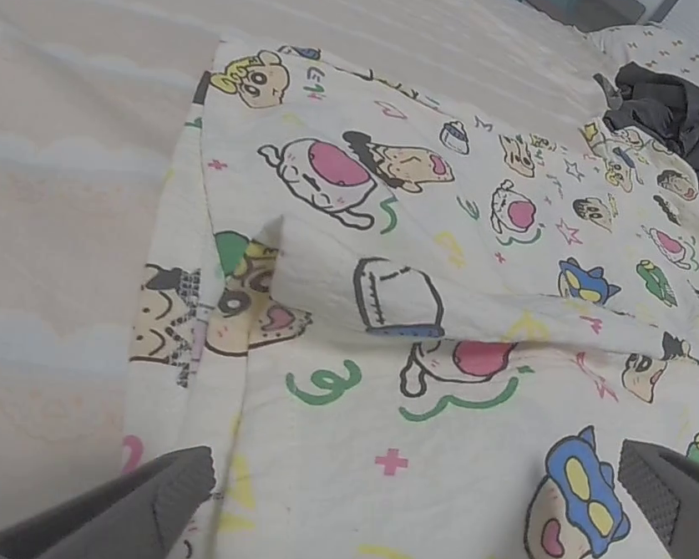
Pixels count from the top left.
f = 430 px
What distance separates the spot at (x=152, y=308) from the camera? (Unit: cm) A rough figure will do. Approximately 13 cm
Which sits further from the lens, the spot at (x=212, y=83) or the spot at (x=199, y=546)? The spot at (x=212, y=83)
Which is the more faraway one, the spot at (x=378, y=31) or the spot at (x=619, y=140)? The spot at (x=619, y=140)
